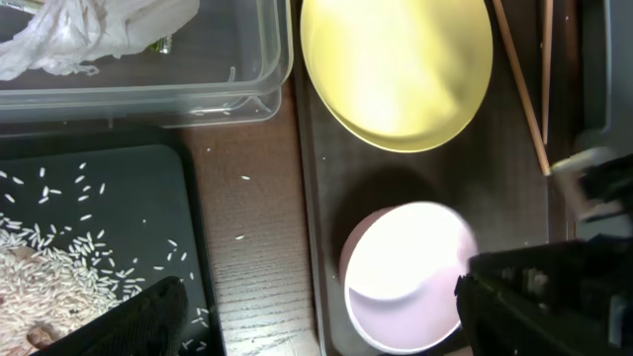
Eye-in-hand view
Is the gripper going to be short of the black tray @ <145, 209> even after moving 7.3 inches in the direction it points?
nope
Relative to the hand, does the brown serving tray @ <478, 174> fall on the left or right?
right
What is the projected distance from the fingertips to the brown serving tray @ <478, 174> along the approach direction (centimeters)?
22.5 centimeters
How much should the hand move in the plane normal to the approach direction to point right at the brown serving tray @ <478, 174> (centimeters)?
16.3 centimeters to the right, 6.8 centimeters down
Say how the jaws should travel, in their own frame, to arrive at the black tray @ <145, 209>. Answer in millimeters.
124 millimeters to the left, 48 millimeters down, 125 millimeters forward
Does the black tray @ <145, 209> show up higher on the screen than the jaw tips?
yep
